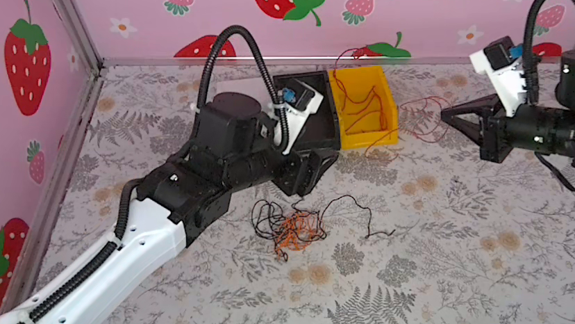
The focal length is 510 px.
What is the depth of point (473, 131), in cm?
68.6
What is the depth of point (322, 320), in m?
0.856
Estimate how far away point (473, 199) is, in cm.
99.7
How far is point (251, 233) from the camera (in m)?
0.949
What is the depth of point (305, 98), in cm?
63.9
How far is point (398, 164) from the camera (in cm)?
105.2
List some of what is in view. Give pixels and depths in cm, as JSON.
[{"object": "red cable", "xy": [356, 102], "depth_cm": 114.4}, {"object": "yellow plastic bin", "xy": [367, 112], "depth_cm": 110.2}]
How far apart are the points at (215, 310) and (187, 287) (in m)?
0.067
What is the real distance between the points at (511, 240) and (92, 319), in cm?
75.4
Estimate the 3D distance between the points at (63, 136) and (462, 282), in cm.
89.6
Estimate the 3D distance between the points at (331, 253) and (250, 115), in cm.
44.8
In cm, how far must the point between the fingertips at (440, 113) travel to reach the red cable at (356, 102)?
43.8
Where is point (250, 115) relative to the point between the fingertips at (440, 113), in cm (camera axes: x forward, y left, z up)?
-13.8, 25.2, -0.1
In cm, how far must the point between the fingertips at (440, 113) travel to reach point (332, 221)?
35.6
